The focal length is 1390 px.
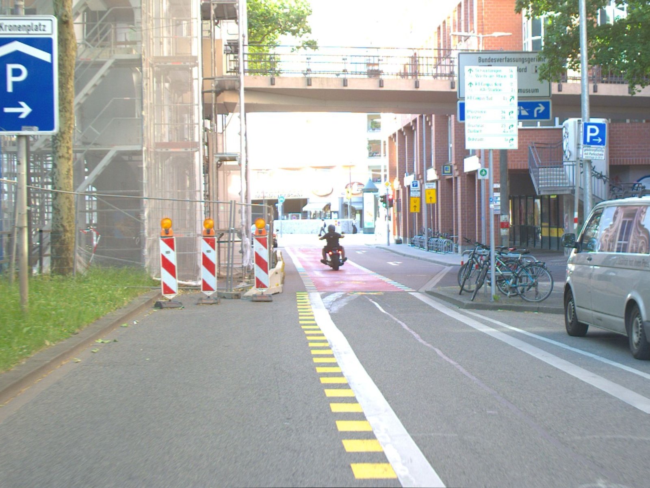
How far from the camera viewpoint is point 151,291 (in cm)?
2722

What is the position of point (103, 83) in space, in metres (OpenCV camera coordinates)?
(-4.89, -3.51, 30.77)

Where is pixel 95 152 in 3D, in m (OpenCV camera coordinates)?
(-5.40, -2.14, 32.80)

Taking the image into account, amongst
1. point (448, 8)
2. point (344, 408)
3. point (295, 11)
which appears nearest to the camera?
point (344, 408)

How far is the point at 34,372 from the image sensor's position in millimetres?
13124

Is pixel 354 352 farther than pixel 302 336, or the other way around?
pixel 302 336

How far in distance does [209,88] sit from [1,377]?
67.7 feet

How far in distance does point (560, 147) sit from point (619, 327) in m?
40.3

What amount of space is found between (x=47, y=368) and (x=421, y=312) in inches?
446

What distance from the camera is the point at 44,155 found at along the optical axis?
3049cm

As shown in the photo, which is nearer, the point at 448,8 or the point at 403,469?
the point at 403,469

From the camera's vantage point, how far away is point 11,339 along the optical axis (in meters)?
14.1

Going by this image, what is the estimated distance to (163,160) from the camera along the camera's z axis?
102 feet

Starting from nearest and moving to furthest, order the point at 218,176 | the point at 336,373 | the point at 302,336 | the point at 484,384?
the point at 484,384
the point at 336,373
the point at 302,336
the point at 218,176

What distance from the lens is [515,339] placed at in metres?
18.6

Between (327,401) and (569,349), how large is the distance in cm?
588

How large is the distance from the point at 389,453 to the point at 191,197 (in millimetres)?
22931

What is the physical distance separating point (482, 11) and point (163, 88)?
1166 inches

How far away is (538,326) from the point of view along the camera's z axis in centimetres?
2111

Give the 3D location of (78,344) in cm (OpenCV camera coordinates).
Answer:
(-286, 116, 1624)

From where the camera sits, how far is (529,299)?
85.1 ft

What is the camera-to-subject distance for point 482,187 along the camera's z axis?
210 feet

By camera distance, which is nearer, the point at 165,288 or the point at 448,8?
the point at 165,288
